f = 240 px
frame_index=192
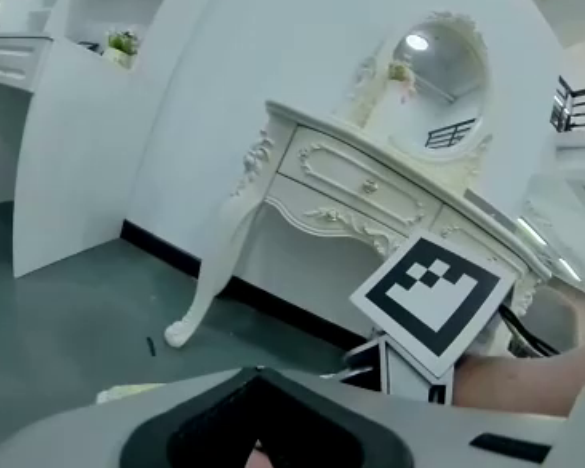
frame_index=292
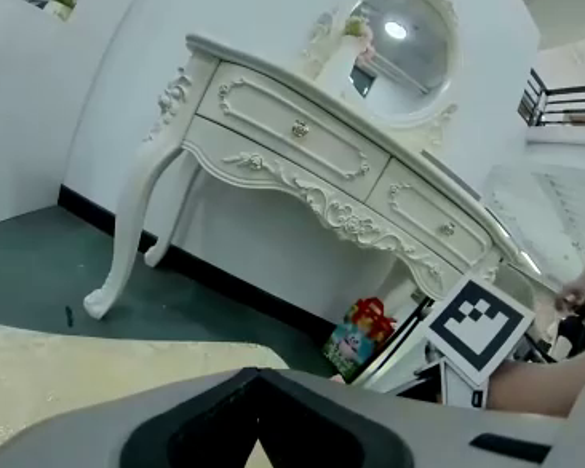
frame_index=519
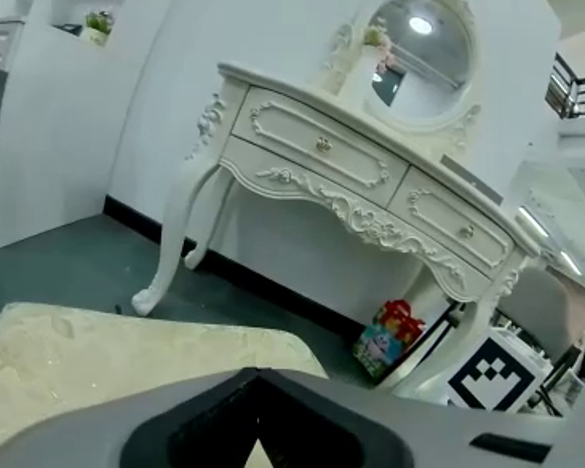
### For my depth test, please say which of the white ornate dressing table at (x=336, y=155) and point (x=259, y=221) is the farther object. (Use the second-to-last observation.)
Point (x=259, y=221).

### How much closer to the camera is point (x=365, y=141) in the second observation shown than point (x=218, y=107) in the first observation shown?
17.4 inches.

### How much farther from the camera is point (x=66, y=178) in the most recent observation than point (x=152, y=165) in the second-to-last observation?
10.5 inches.

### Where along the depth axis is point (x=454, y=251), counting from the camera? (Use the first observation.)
4.7 inches.

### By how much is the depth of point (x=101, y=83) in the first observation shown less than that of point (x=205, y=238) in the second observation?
15.3 inches.

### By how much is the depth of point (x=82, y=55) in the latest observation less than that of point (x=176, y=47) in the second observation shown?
7.9 inches.

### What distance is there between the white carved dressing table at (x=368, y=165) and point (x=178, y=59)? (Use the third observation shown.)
36.5 inches.

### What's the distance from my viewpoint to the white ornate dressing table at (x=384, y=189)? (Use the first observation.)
21.6 inches.

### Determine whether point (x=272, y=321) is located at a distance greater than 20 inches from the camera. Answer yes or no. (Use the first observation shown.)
Yes.

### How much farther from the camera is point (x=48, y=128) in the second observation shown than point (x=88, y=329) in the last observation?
17.9 inches.

